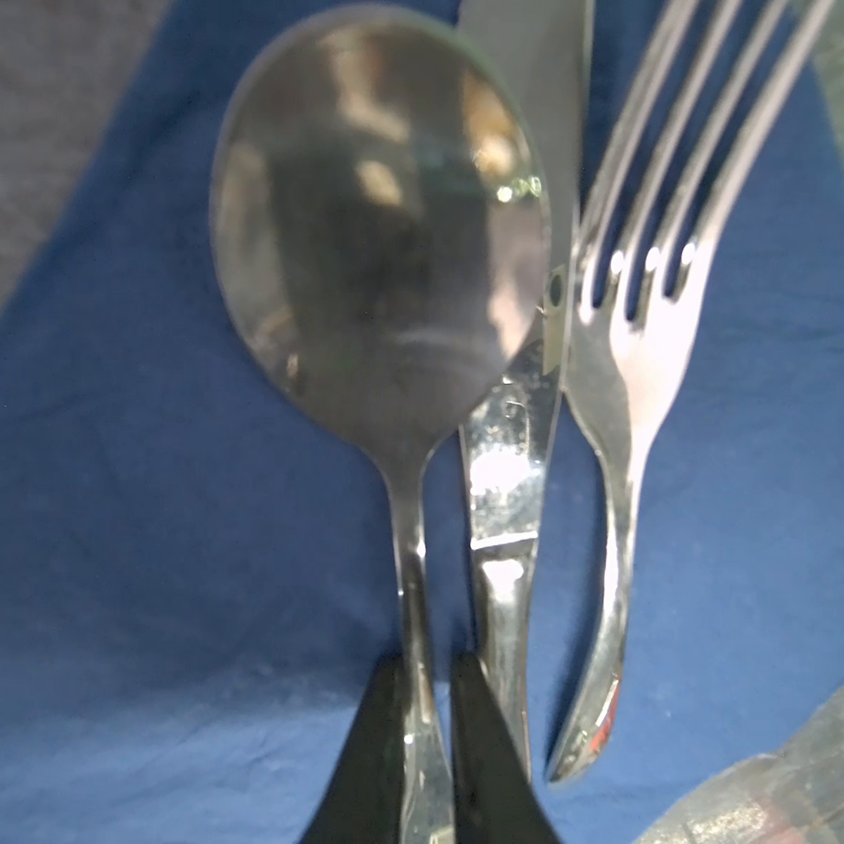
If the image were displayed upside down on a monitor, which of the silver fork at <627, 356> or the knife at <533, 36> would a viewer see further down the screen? The knife.
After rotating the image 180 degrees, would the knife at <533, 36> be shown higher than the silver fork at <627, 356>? No.
